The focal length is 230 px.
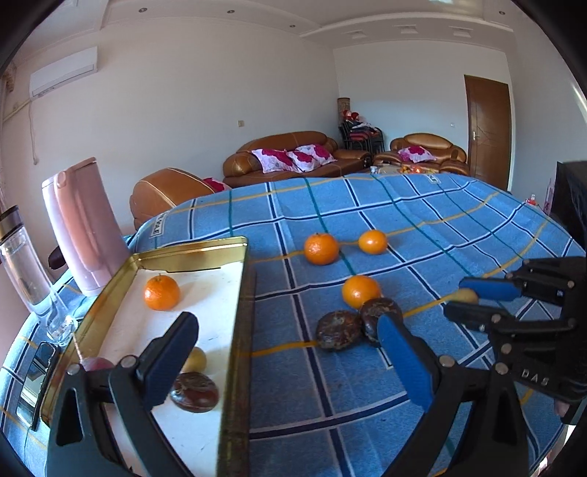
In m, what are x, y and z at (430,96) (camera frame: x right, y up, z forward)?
(2.516, 2.700, 2.601)

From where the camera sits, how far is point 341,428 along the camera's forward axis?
0.395 ft

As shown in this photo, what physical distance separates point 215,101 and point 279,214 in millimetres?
2661

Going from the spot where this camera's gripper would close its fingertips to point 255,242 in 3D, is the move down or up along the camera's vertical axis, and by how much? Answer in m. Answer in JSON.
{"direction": "up", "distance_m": 0.048}

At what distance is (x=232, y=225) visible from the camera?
1.223ft

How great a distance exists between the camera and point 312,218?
0.38m

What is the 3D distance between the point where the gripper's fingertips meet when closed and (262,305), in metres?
0.12

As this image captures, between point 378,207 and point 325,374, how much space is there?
325 mm

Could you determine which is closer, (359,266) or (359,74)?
(359,266)

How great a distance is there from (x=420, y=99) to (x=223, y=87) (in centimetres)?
327.1

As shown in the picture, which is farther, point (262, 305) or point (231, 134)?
point (231, 134)

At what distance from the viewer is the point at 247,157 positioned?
2423 millimetres

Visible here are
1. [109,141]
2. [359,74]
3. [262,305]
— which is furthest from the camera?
[359,74]

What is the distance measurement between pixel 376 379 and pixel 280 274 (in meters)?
0.18

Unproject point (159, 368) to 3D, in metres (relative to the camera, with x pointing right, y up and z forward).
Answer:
(-0.047, -0.044, 0.065)

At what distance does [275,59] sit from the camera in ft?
8.20

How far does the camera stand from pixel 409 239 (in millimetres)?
319

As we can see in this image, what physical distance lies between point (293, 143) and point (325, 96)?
1.66 metres

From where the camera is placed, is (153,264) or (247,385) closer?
(247,385)

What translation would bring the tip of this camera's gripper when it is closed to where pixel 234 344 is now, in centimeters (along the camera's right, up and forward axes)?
(-3.7, -3.2, 1.7)

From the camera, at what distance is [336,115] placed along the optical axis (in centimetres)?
383.0

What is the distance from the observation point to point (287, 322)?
0.22m

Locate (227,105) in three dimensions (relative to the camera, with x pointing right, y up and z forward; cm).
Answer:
(-74.6, 182.4, 232.5)

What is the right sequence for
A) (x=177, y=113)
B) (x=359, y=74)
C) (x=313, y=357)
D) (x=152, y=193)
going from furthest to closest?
(x=359, y=74) > (x=177, y=113) > (x=152, y=193) > (x=313, y=357)

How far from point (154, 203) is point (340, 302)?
1.38 m

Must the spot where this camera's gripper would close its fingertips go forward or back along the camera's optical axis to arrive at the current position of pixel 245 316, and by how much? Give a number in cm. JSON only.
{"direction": "forward", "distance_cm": 6.3}

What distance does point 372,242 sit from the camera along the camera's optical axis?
29.3 cm
